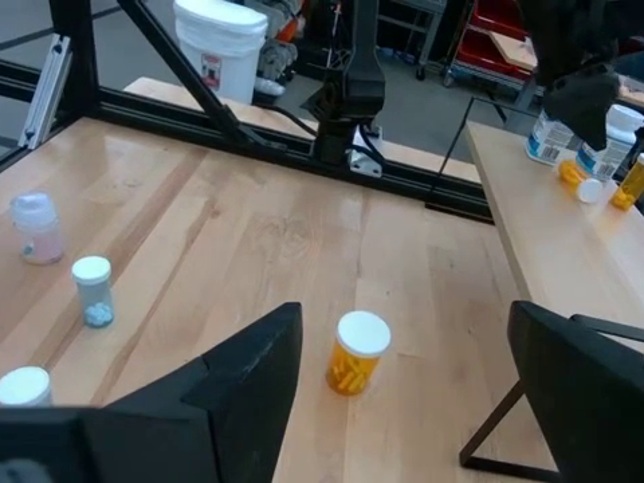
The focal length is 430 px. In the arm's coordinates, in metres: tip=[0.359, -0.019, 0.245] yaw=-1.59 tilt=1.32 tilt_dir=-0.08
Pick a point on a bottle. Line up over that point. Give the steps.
Bottle: at (31, 208)
Going straight down, the gripper lands: below the picture
Error right in the picture ≈ -0.265 m
Error up in the picture ≈ 0.242 m
Picture right, in the arm's axes = (cos(yaw), sin(yaw)) = (cos(-1.59), sin(-1.59)) = (-0.019, -1.000)
Picture up, in the arm's axes = (-sin(yaw), cos(yaw)) = (1.000, -0.019)
Move = error right × picture right + error up × picture up = -0.265 × (-0.019, -1.000) + 0.242 × (1.000, -0.019) = (0.247, 0.260) m
New position = tip + move = (0.359, -0.019) + (0.247, 0.260) = (0.606, 0.241) m
Distance to move = √(0.247² + 0.260²) = 0.359 m
Lined up already (within 0.02 m)? 0.359 ≥ 0.02, so no
